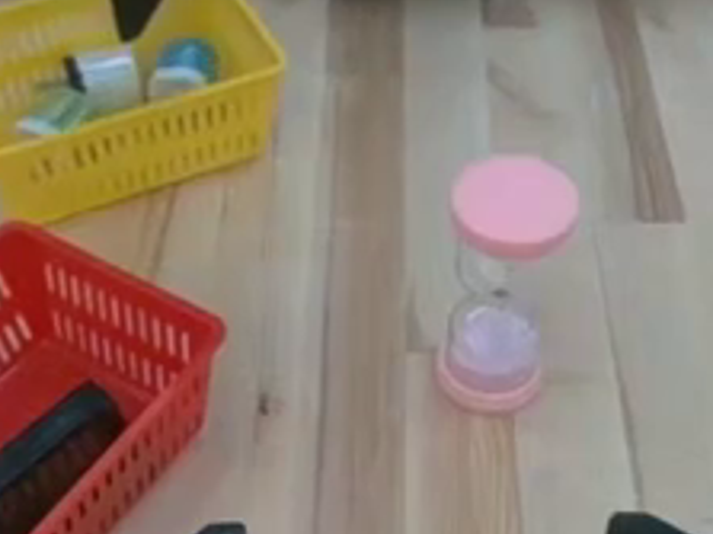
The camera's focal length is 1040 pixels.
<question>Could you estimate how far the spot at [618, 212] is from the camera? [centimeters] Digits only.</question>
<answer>49.7</answer>
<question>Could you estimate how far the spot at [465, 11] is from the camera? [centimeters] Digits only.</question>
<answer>61.4</answer>
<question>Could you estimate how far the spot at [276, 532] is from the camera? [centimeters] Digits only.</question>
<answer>38.3</answer>
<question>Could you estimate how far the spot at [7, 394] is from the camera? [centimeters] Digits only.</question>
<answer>42.5</answer>
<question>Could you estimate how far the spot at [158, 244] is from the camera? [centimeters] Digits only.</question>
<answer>49.0</answer>
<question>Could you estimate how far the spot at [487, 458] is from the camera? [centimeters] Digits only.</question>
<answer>40.2</answer>
